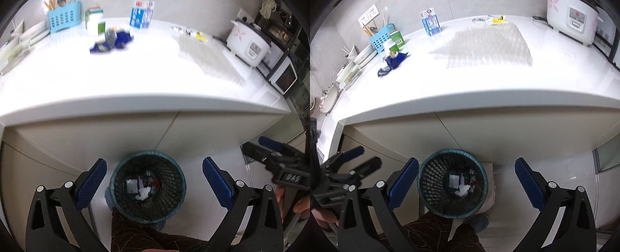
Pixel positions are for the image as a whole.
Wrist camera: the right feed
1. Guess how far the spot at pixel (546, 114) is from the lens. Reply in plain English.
Approximately 0.215 metres.
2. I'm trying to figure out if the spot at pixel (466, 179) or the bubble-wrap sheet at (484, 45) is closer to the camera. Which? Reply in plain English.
Looks like the bubble-wrap sheet at (484, 45).
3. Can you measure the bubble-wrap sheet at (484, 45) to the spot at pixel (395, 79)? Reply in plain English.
0.212 metres
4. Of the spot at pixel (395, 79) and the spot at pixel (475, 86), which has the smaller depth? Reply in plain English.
Looks like the spot at pixel (475, 86).
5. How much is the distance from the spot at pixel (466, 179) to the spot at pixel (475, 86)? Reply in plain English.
About 0.592 metres apart.
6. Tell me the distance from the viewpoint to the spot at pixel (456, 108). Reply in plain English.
0.185 metres or so.
